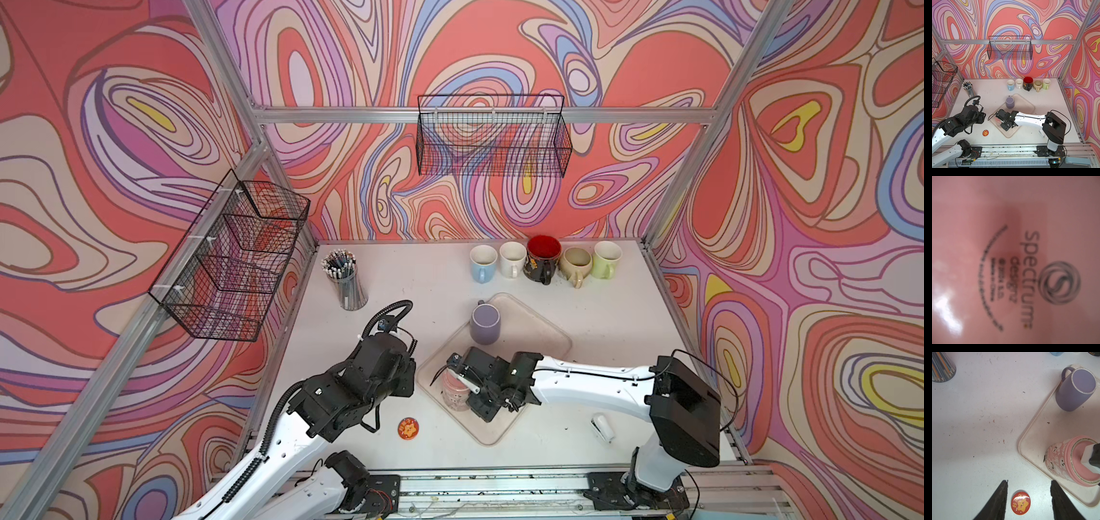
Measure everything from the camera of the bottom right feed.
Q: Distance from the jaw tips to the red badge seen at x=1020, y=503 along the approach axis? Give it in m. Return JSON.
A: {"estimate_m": 0.082}
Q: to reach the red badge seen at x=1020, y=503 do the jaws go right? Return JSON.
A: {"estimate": false}
